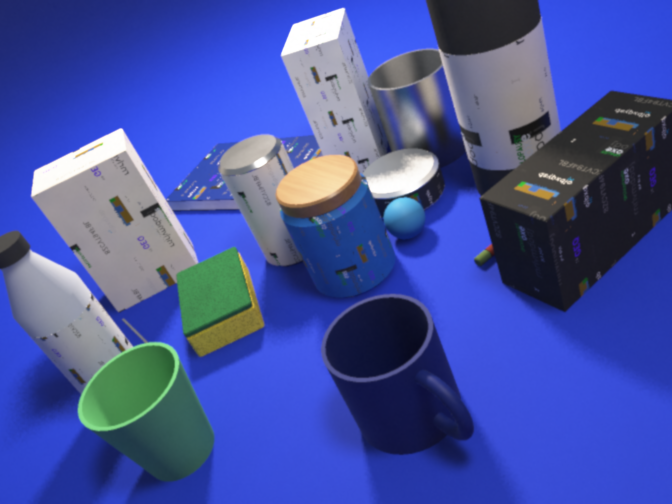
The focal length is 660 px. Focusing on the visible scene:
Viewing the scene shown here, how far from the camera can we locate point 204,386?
58.2 centimetres

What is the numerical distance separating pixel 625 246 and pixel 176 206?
0.55 meters

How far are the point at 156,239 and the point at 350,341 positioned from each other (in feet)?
0.99

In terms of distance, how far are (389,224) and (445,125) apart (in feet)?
0.47

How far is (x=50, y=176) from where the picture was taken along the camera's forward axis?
2.142ft

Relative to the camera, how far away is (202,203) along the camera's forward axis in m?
0.83

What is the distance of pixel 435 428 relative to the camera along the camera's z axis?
44.7cm

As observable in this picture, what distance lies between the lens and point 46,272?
1.691ft

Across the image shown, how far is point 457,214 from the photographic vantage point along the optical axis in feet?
2.12

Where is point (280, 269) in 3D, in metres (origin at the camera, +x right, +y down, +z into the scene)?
(-0.057, 0.018, 0.678)

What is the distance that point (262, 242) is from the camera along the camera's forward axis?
662 mm

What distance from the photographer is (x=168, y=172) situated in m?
0.96

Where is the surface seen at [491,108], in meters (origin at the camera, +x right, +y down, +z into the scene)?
(0.133, -0.123, 0.567)

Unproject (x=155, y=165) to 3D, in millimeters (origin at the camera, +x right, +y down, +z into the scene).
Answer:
(-273, -131, 1002)

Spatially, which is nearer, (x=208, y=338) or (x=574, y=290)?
(x=574, y=290)

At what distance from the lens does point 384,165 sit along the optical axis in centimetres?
69.5

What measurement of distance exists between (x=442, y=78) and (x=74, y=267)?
509 millimetres

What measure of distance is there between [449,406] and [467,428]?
0.02 metres

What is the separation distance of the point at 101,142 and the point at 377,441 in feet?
1.39

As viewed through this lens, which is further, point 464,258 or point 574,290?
point 464,258
